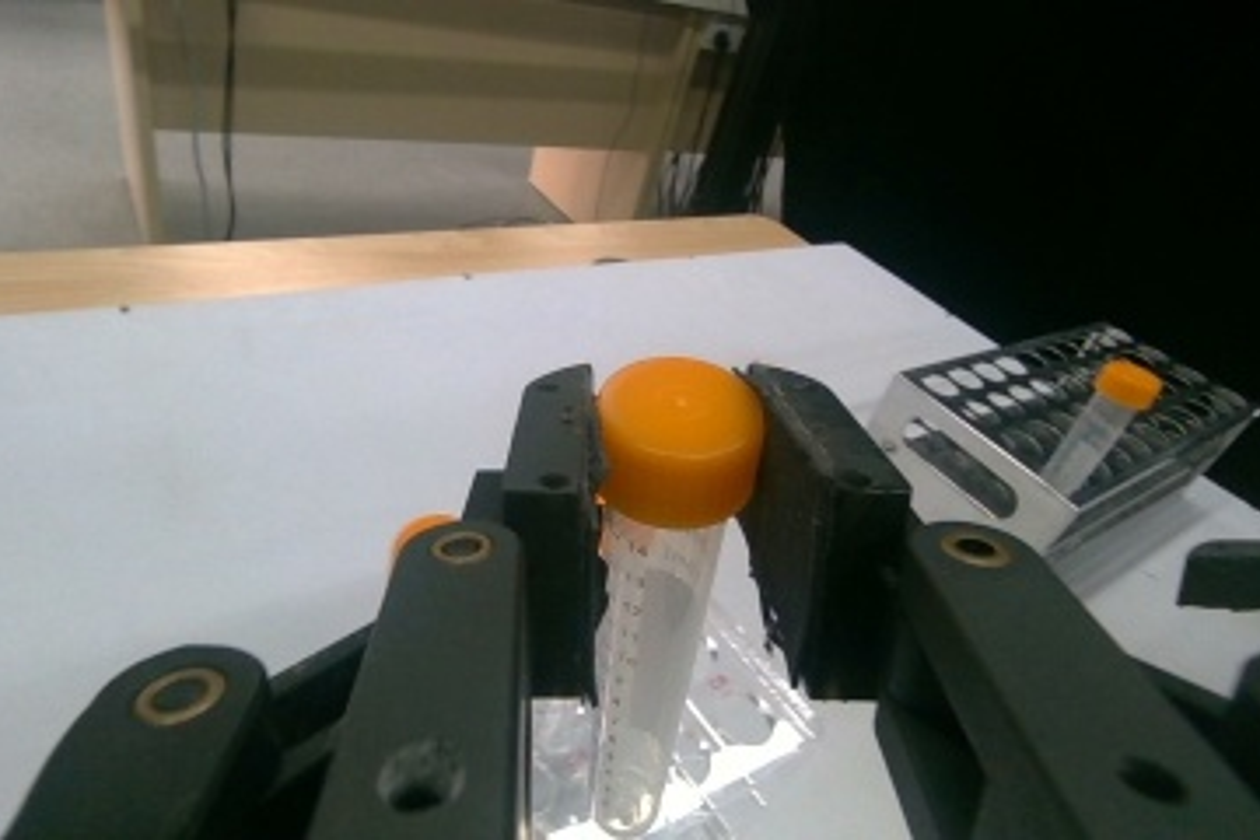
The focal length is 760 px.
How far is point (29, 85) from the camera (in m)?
2.225
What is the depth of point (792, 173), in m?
1.601
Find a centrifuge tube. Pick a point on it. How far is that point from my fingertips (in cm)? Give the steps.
Where the fingertips would meet: at (658, 433), depth ≈ 11.2 cm
Centrifuge tube: at (1128, 386), depth ≈ 30.6 cm
Forward = object depth - fingertip depth = 30.6 - 11.2 = 19.4 cm
Right of the fingertips ≈ 20.9 cm
Down from the fingertips ≈ -1.6 cm
Total distance = sqrt(forward^2 + right^2 + down^2) = sqrt(19.4^2 + 20.9^2 + (-1.6)^2) = 28.6 cm
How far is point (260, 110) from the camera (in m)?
1.437
